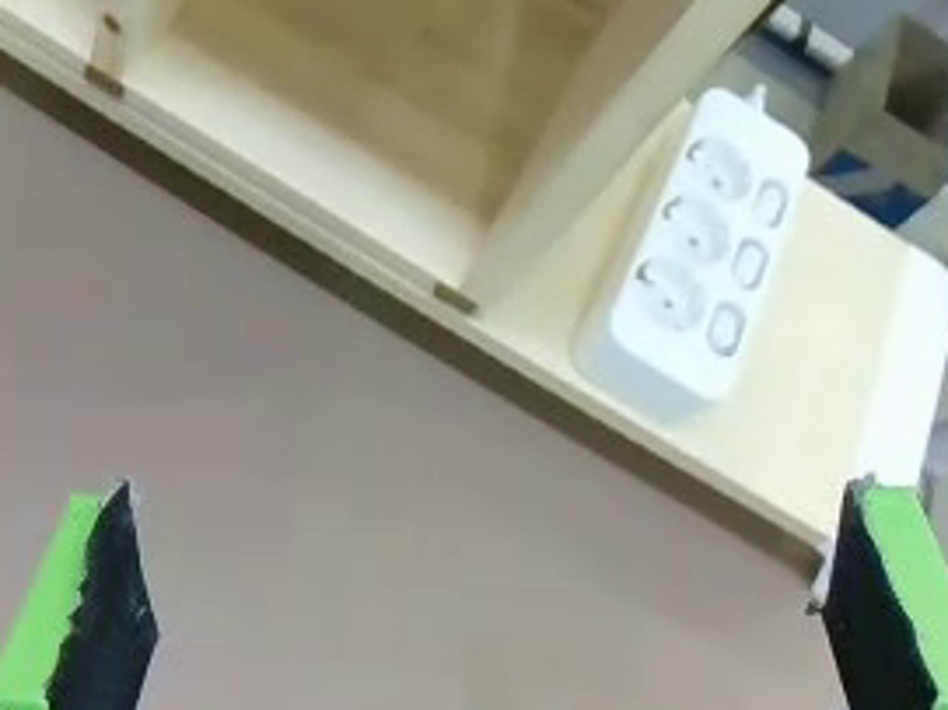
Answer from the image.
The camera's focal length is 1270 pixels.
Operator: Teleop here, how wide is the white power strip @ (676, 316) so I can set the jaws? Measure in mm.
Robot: approx. 73 millimetres
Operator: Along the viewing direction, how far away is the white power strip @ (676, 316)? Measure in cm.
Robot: approx. 57.8 centimetres
